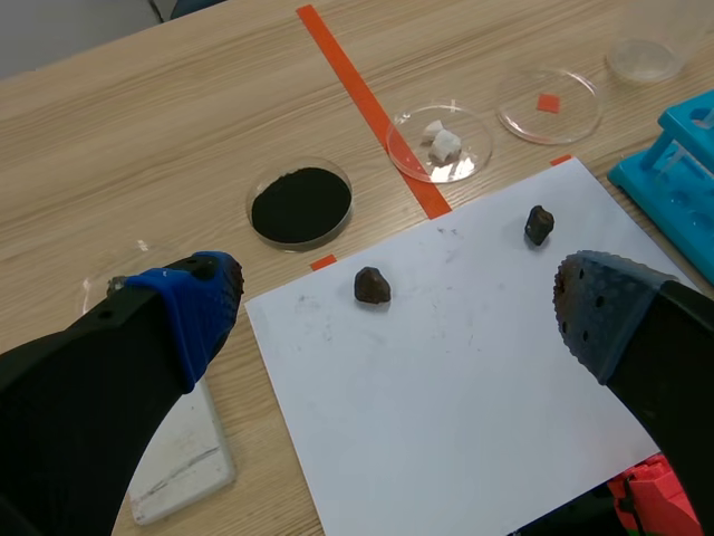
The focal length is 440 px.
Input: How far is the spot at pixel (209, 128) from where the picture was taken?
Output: 43 cm
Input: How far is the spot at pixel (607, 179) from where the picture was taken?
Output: 36 cm
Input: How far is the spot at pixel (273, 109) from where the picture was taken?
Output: 43 cm
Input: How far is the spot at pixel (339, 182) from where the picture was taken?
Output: 38 cm
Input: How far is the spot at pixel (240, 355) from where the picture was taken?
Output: 32 cm
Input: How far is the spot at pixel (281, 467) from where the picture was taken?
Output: 28 cm
